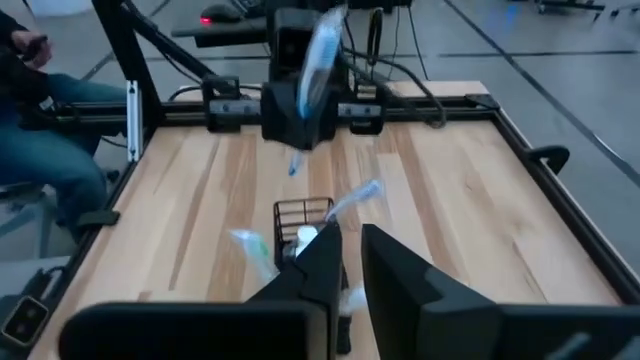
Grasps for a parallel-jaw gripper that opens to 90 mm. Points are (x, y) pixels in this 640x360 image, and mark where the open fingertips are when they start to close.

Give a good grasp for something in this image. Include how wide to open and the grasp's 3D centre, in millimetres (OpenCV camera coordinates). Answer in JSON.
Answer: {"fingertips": [[316, 206], [382, 202]], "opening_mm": 78, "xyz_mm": [35, 27, 382]}

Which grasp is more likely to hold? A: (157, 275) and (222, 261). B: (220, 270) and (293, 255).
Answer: B

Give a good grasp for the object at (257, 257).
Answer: [[225, 264], [287, 253]]

